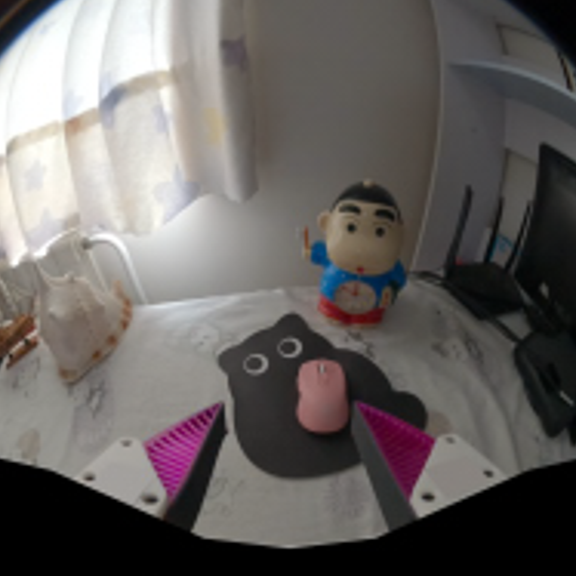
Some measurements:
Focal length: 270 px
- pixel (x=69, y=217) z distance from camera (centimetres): 53.9
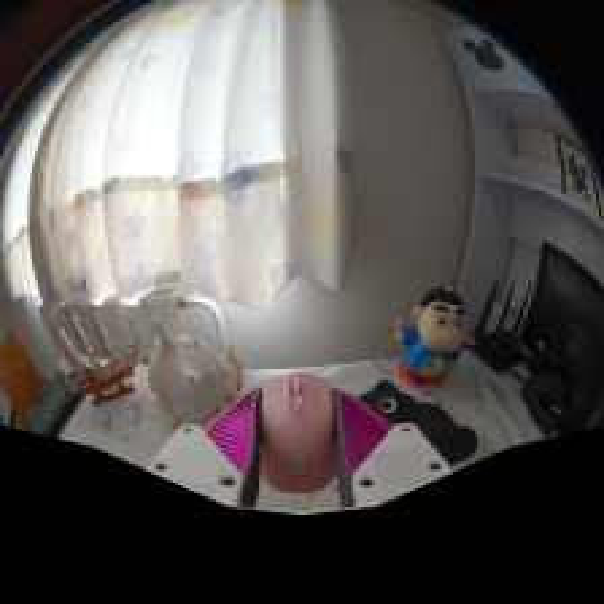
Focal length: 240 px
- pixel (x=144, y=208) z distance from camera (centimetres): 50.7
